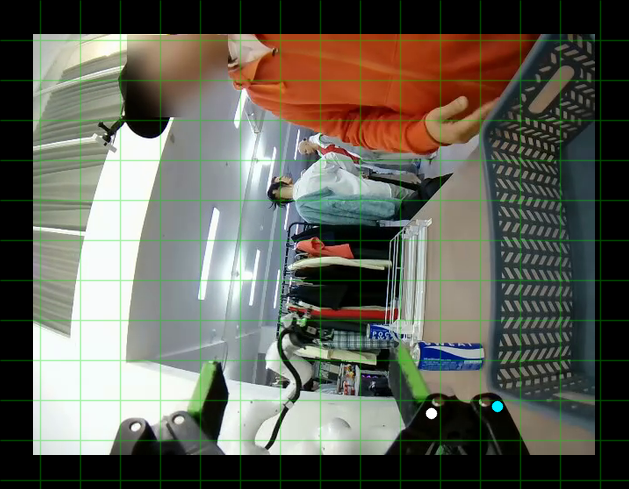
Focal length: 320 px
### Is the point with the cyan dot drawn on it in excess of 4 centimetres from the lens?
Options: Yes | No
Yes

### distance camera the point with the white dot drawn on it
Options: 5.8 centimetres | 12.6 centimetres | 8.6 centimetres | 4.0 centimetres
8.6 centimetres

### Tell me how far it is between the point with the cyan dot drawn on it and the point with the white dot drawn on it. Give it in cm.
2.1 centimetres

